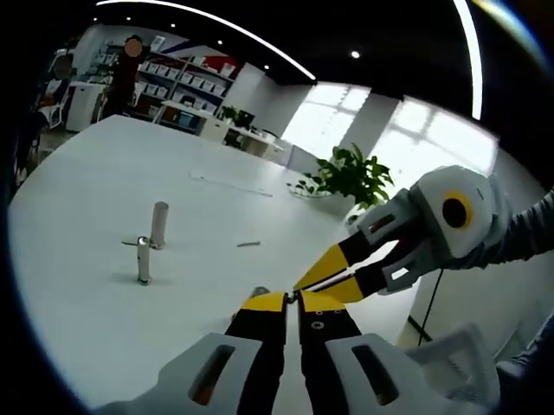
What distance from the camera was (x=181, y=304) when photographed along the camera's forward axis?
0.162 meters

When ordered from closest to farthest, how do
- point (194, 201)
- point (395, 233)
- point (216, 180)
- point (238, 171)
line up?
1. point (395, 233)
2. point (194, 201)
3. point (216, 180)
4. point (238, 171)

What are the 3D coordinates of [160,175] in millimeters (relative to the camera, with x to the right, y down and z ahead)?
(-308, -87, 358)

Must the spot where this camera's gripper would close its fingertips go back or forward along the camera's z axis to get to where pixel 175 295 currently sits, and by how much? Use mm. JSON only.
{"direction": "forward", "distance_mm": 51}

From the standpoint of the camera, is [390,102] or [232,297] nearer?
[232,297]

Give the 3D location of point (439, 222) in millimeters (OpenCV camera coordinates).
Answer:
(116, 8, 106)

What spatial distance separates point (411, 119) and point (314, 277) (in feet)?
10.467

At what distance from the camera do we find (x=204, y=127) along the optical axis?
2.357 metres

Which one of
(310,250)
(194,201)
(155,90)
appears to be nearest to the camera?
(194,201)

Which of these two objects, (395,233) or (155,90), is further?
(155,90)

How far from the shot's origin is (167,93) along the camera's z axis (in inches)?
125.64

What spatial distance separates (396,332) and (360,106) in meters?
3.655

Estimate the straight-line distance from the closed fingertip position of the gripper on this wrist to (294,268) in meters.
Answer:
0.233

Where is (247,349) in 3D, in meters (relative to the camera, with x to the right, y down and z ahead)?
(-0.015, 0.049, 0.051)

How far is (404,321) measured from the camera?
0.343 m

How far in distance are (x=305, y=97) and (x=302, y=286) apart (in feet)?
16.224

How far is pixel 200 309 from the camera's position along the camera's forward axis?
0.171m

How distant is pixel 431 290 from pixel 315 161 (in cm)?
213.4

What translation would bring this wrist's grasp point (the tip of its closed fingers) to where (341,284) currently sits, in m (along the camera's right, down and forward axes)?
(0.036, -0.003, 0.012)

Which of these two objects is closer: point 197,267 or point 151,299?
point 151,299

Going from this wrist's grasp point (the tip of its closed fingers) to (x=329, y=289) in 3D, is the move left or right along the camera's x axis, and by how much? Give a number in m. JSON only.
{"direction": "right", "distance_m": 0.027}

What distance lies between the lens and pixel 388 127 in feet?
7.934

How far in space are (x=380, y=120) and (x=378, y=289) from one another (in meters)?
3.185

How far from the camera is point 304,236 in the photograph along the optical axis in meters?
0.493

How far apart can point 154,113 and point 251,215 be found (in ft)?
16.440

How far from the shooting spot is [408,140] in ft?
7.220

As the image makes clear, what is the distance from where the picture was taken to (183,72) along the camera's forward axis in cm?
307.0
